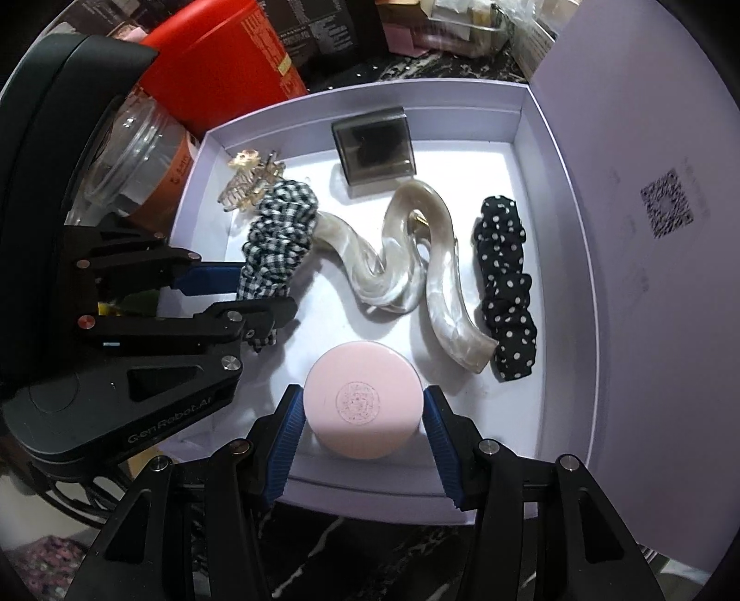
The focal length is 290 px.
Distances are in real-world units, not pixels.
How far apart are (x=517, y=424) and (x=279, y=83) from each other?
10.72 inches

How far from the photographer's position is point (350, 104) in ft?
0.474

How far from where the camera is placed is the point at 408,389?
100 millimetres

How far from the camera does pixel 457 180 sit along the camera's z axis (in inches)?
6.41

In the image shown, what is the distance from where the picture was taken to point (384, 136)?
149 millimetres

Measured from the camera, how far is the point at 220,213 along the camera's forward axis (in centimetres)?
18.6

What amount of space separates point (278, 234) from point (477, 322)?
11.4cm

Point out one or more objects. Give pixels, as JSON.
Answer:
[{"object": "red canister", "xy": [217, 60]}, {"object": "round pink compact", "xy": [363, 403]}, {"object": "clear-lidded jar", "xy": [139, 153]}]

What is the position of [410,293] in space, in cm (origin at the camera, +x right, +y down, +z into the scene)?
(2.2, -0.9, 14.0)

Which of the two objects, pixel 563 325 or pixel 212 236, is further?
pixel 212 236

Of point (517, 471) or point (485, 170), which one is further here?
point (485, 170)

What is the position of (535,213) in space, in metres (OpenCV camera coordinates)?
(0.103, -0.060, 0.144)

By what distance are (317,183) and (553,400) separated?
0.675 feet

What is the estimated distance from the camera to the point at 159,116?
0.386ft

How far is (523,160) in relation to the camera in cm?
14.7

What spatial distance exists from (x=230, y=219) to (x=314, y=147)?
0.280 feet

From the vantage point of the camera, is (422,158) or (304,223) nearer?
(304,223)

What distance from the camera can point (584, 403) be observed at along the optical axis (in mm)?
98
